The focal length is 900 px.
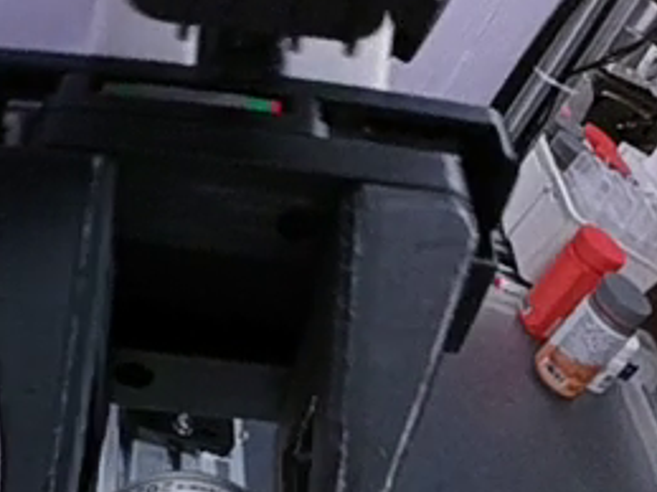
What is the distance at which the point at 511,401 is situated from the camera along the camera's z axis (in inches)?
28.59

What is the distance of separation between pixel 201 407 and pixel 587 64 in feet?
2.081

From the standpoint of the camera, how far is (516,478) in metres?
0.650

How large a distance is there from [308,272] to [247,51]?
0.124 ft

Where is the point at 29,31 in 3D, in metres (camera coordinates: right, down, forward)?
(-0.230, -0.172, 0.665)

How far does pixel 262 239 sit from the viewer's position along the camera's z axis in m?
0.142

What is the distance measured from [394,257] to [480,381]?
2.036ft

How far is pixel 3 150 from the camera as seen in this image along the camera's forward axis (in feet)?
0.415

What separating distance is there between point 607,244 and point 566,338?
100 mm

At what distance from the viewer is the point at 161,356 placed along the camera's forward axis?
0.156 meters

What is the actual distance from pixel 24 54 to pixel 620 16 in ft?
2.131

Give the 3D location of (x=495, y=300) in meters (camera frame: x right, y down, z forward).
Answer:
(0.159, 0.050, 0.842)

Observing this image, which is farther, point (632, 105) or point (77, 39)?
point (632, 105)

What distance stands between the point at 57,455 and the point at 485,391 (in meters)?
0.638

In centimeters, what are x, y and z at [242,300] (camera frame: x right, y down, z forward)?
(-1.4, 0.9, 15.0)

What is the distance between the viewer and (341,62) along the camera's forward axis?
15.0 centimetres

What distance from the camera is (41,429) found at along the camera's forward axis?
10.9cm

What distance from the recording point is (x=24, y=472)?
107 millimetres

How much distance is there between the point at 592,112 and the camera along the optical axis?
1.272 metres
